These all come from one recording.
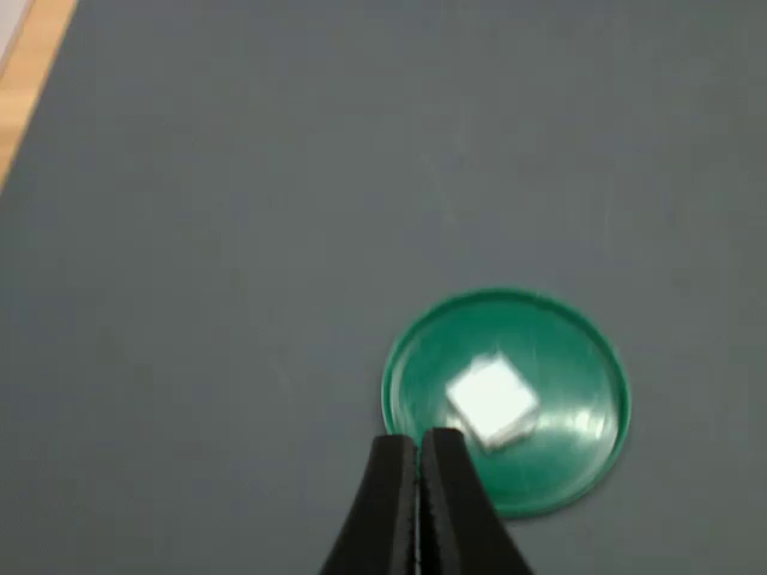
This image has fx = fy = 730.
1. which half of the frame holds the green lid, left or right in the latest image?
right
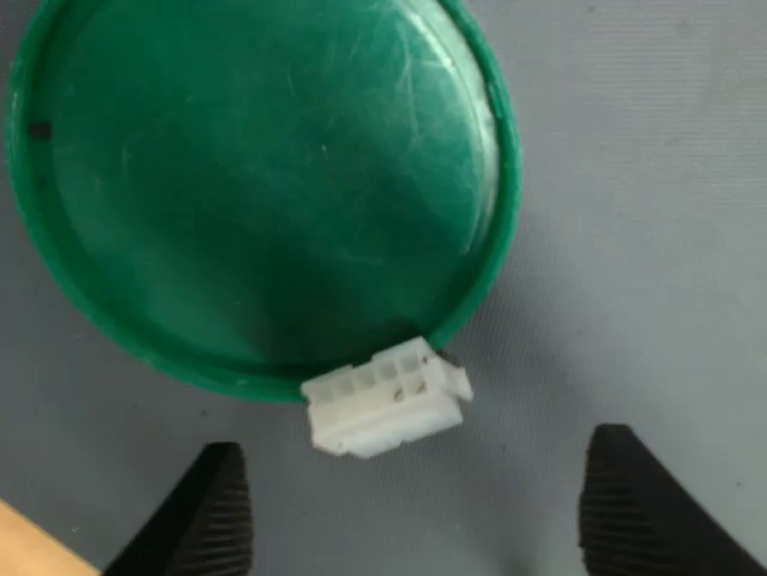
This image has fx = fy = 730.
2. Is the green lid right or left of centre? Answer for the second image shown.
left
